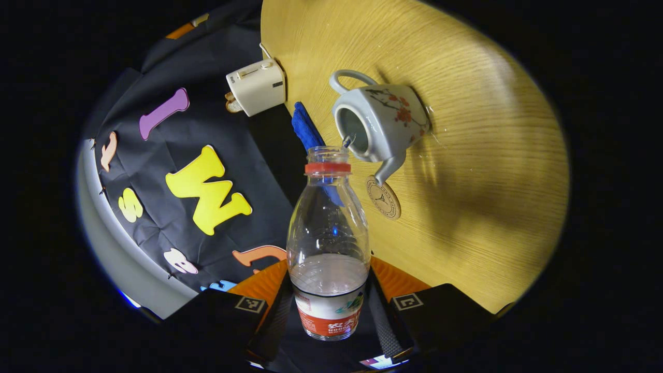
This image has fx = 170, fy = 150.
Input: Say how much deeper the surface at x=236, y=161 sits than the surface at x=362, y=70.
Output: around 39.0 cm
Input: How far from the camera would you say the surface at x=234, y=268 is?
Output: around 64.6 cm
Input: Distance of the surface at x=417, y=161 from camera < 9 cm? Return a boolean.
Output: false
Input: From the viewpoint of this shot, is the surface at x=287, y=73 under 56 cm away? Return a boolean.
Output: true
